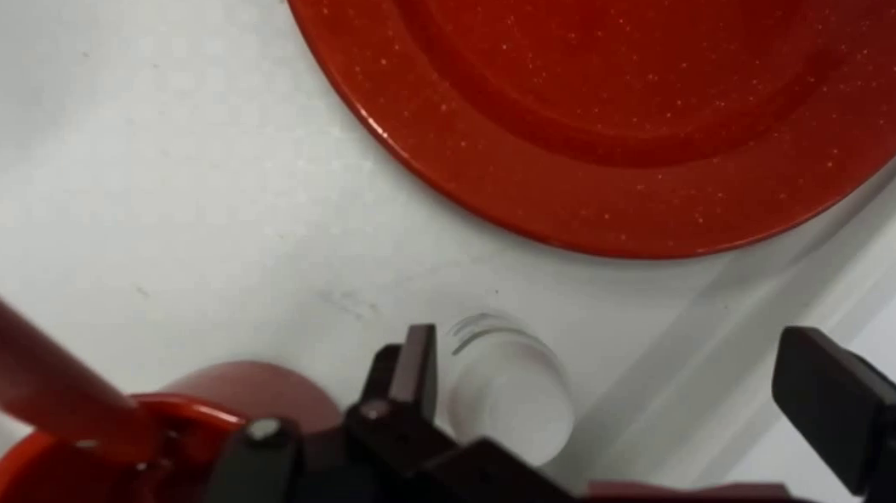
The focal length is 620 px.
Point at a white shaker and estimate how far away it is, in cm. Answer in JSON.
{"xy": [512, 397], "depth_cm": 17.2}
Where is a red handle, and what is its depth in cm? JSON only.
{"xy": [34, 375], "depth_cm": 10.0}
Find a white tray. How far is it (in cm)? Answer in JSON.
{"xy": [195, 223], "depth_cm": 23.0}
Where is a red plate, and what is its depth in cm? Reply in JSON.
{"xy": [621, 96], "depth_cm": 23.6}
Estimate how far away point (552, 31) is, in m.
0.233
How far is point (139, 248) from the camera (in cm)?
22.9
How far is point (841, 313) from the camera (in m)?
0.226
